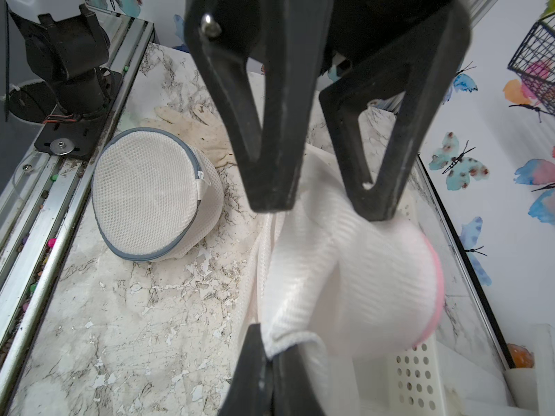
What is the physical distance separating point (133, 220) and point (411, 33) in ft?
1.07

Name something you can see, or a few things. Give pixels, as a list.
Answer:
- laundry bag (343, 269)

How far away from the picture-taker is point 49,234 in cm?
28.8

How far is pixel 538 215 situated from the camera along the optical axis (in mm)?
465

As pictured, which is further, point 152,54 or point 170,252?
point 152,54

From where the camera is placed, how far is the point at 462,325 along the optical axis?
1.494ft

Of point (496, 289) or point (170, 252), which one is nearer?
point (170, 252)

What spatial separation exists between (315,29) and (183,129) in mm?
441

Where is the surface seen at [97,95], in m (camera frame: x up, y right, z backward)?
(0.171, -0.293, -0.358)

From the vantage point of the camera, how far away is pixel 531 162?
48.0 centimetres

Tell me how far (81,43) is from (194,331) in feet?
1.23

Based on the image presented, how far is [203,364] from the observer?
0.29 metres

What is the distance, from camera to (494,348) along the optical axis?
458 millimetres

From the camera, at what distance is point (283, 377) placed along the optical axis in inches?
2.49

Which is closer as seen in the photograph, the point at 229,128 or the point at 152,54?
the point at 229,128

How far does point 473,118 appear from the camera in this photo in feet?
1.90

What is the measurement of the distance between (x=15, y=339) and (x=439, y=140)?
87.8cm

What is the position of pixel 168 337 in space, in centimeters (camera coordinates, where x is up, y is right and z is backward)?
(-15.2, -13.9, -28.5)
